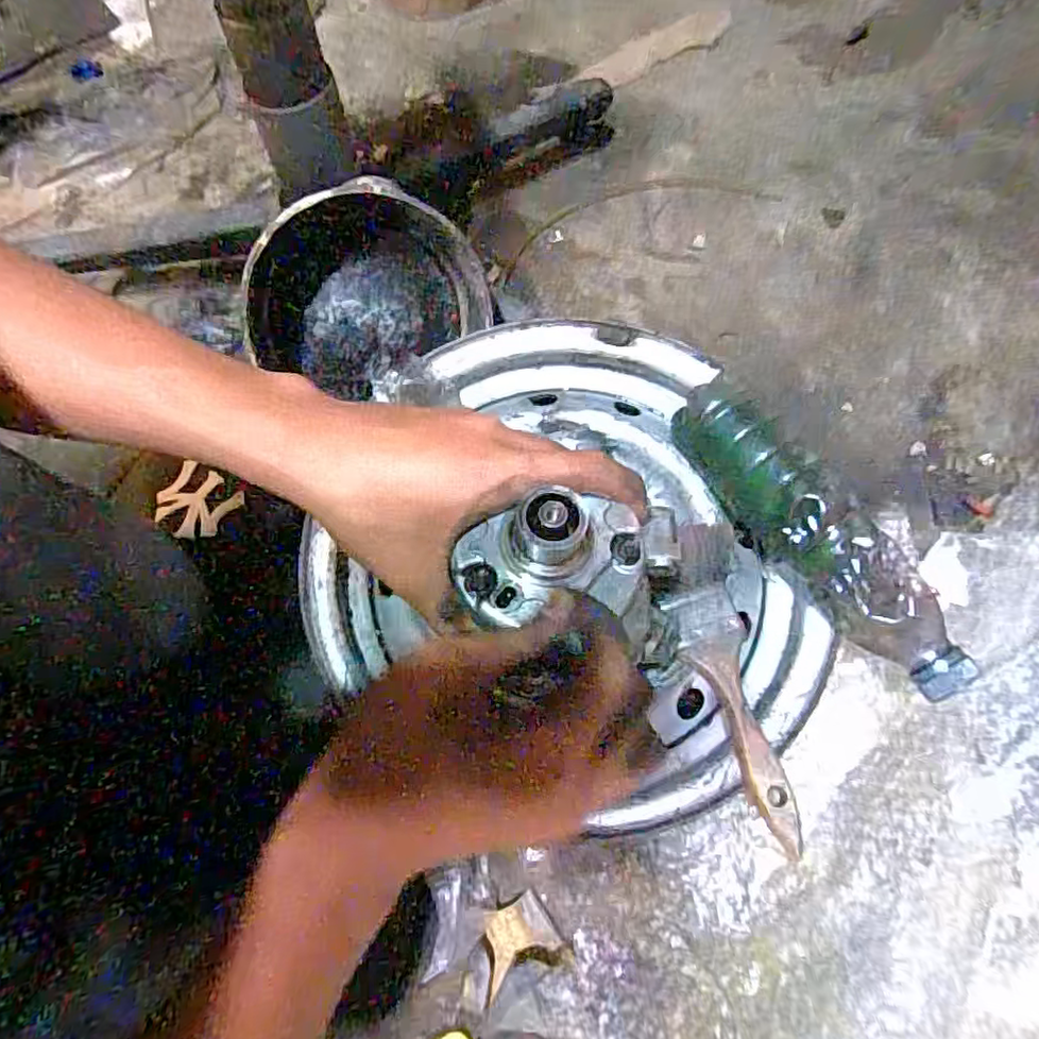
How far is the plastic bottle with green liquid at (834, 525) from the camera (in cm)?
41.3
